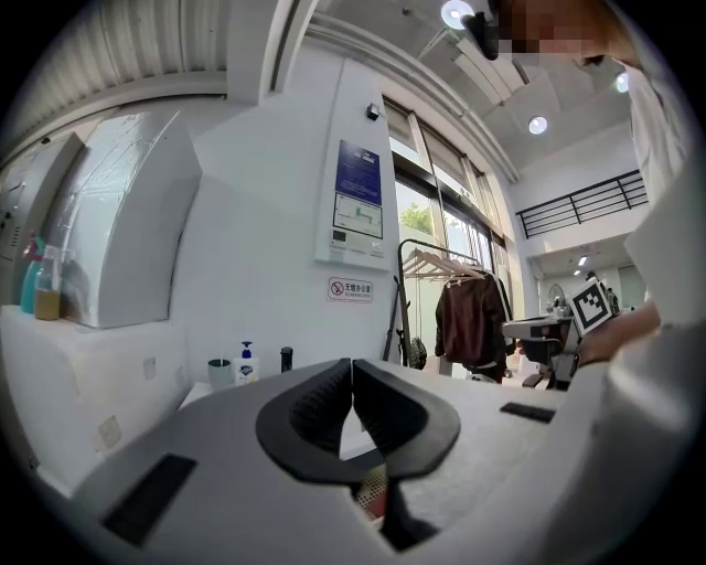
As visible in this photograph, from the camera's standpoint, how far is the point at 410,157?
6.689 ft

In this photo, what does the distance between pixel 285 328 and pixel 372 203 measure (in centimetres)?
82.5

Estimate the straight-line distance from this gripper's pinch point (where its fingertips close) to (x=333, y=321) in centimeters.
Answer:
68.8

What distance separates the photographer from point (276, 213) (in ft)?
2.376

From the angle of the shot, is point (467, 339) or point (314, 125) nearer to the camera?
point (314, 125)

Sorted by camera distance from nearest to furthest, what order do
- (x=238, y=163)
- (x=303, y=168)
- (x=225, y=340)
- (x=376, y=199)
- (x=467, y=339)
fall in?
(x=225, y=340) < (x=238, y=163) < (x=303, y=168) < (x=376, y=199) < (x=467, y=339)

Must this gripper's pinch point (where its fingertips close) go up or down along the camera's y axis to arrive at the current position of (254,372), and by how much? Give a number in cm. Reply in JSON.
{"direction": "down", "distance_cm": 26.7}

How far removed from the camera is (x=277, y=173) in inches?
29.39

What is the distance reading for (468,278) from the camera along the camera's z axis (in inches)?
45.25

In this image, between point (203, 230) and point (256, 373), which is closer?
point (256, 373)

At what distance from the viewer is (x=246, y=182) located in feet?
2.201

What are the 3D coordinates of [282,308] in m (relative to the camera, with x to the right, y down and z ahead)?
(-0.293, 0.128, 0.680)

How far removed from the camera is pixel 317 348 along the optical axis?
0.717 m

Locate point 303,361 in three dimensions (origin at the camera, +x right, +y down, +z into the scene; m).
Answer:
(-0.209, 0.367, 0.678)

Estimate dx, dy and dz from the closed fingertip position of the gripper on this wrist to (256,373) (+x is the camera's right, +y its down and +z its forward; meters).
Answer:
(-0.333, 0.273, 0.372)

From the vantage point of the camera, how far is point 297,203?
777 mm

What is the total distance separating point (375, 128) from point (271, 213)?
1216mm

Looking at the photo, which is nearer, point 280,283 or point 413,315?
point 280,283

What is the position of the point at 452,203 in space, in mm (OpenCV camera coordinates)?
(1486, -1102, 2090)

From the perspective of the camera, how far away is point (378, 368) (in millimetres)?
94

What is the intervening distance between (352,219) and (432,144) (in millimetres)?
3439

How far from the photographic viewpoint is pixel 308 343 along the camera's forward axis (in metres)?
0.703

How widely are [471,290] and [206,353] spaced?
1.646 metres

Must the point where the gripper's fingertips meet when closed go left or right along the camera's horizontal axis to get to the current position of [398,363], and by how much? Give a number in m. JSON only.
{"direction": "right", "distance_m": 0.260}

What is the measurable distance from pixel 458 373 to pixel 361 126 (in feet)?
8.856

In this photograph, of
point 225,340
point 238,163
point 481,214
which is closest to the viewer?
point 225,340

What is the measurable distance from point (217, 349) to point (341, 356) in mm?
543
